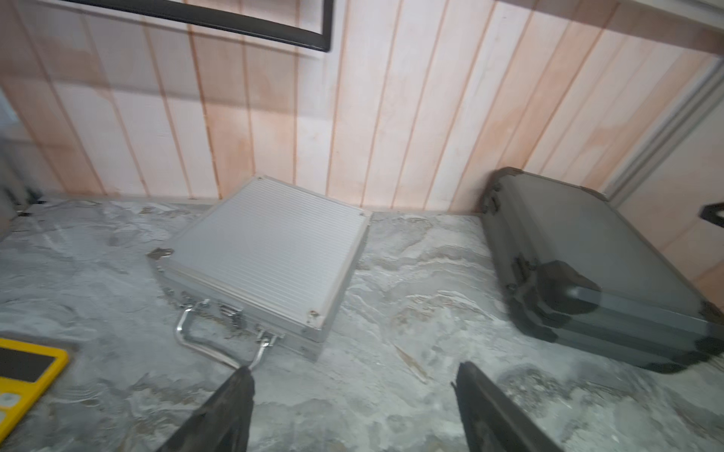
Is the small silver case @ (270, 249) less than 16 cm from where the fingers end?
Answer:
no
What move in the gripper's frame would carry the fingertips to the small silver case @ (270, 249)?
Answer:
left 10.3 cm, then down 6.9 cm, then forward 20.1 cm
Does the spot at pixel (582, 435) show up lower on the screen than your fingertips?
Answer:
yes
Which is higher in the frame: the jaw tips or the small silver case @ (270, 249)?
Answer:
the small silver case @ (270, 249)
